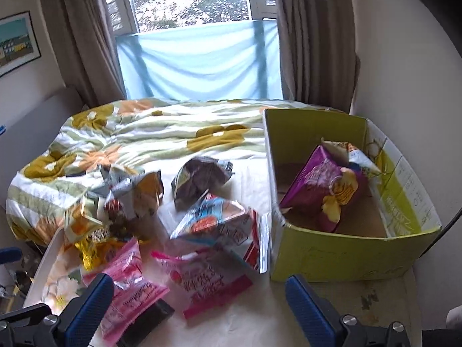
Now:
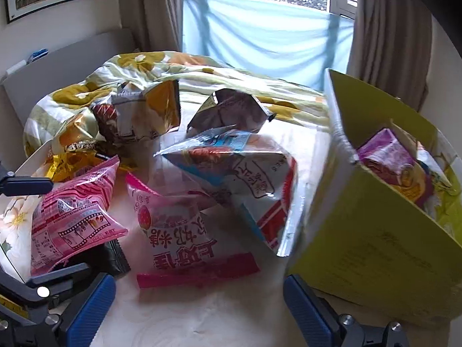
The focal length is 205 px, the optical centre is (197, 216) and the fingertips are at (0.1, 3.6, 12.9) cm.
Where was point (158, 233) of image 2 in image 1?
[188, 282]
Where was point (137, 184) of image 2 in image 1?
[160, 256]
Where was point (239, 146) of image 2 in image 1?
[218, 214]
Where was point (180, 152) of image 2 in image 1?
[186, 233]
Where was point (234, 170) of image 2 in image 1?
[221, 233]
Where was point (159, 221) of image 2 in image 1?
[185, 275]
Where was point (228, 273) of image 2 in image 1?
[235, 291]
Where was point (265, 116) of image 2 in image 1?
[228, 178]
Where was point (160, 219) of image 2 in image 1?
[185, 274]
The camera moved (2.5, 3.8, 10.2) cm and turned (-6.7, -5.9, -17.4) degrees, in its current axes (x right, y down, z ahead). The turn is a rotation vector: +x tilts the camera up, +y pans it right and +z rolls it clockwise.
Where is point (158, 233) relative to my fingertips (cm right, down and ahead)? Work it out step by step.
In image 1: (188, 282)
Lens distortion: small
Without the rotation = (188, 282) rotated by (6.7, 5.9, 17.4) degrees = (194, 254)
Disparity in x = 194 − 158 = 36 px
Pixels from centre = 194 − 197 = -3 px
Depth = (focal length × move right − pixels from centre × move ahead) ÷ disparity = (205 × 2.5 − (-3) × 10.2) ÷ 36 = (512.5 − (-30.6)) ÷ 36 = 543.1 ÷ 36 = 15.1 cm
Right of the camera = (x − centre x) × depth ÷ focal length = (158 − 197) × 15.1 ÷ 205 = -2.9 cm
Down from the camera = (y − centre y) × depth ÷ focal length = (233 − 216) × 15.1 ÷ 205 = 1.3 cm
Offset = (right, down, depth) − fingertips = (-2.9, 1.3, 15.1) − (0.1, 3.6, 12.9) = (-3.0, -2.3, 2.2) cm
Between the fingers? no
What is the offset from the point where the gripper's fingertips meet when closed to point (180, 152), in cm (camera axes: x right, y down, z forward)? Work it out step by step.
In image 1: (186, 233)
Lens distortion: small
Without the rotation = (186, 233) rotated by (6.7, 5.9, 17.4) degrees = (206, 208)
Disparity in y = 208 − 152 = 56 px
Pixels from centre = 208 − 216 = -8 px
Depth = (focal length × move down − pixels from centre × move ahead) ÷ disparity = (205 × 3.8 − (-8) × 10.2) ÷ 56 = (779 − (-81.6)) ÷ 56 = 860.6 ÷ 56 = 15.4 cm
Right of the camera ≈ -1.3 cm
Down from the camera ≈ -5.0 cm
Offset = (right, down, depth) − fingertips = (-1.3, -5.0, 15.4) − (0.1, 3.6, 12.9) = (-1.4, -8.6, 2.5) cm
Between the fingers? no
